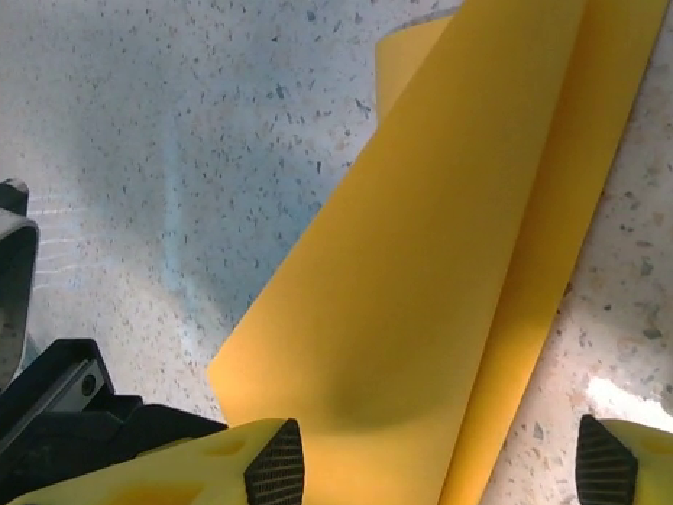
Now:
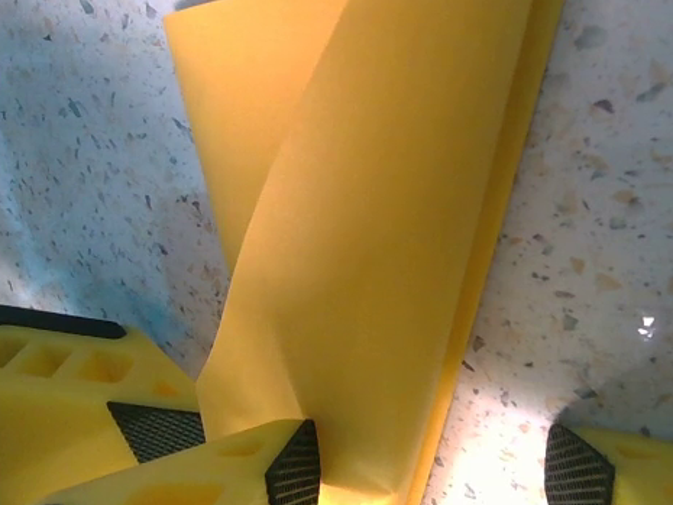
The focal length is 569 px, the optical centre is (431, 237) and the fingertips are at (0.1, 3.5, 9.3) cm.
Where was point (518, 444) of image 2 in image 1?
[588, 384]
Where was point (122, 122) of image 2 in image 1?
[314, 102]
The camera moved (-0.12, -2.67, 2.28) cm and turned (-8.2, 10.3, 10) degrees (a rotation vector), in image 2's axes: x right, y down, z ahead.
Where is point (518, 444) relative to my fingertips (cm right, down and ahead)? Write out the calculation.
Same point in image 1: (588, 384)
Lens distortion: small
Without the rotation = (588, 384) rotated by (8.2, -10.3, -10) degrees = (495, 277)
Shift in y = 277 - 444 = -167 px
Pixels from centre = 277 - 237 = 40 px
Depth = (focal length × move down - pixels from centre × move ahead) / shift = (569 × (-2.67) - 40 × 2.28) / (-167) = (-1519.23 - 91.2) / (-167) = -1610.43 / (-167) = 9.6 cm
Right of the camera = (x - centre x) × depth / focal length = (518 - 431) × 9.6 / 569 = 1.5 cm
Down from the camera = (y - centre y) × depth / focal length = (444 - 237) × 9.6 / 569 = 3.5 cm
From the fingertips = (right, down, depth) - fingertips = (1.5, 3.5, 9.6) - (0.1, 3.5, 9.3) = (1.4, 0.0, 0.3) cm
Between the fingers? yes
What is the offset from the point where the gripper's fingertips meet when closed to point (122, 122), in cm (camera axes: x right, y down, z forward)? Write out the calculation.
Same point in image 1: (314, 102)
Lens distortion: small
Without the rotation = (314, 102) rotated by (8.2, -10.3, -10) degrees = (162, 36)
Shift in y = 36 - 122 = -86 px
Pixels from centre = 36 - 237 = -201 px
Depth = (focal length × move down - pixels from centre × move ahead) / shift = (569 × (-2.67) - (-201) × 2.28) / (-86) = (-1519.23 - (-458.28)) / (-86) = -1060.95 / (-86) = 12.3 cm
Right of the camera = (x - centre x) × depth / focal length = (122 - 431) × 12.3 / 569 = -6.7 cm
Down from the camera = (y - centre y) × depth / focal length = (122 - 237) × 12.3 / 569 = -2.5 cm
From the fingertips = (right, down, depth) - fingertips = (-6.7, -2.5, 12.3) - (0.1, 3.5, 9.3) = (-6.8, -6.0, 3.0) cm
Between the fingers? no
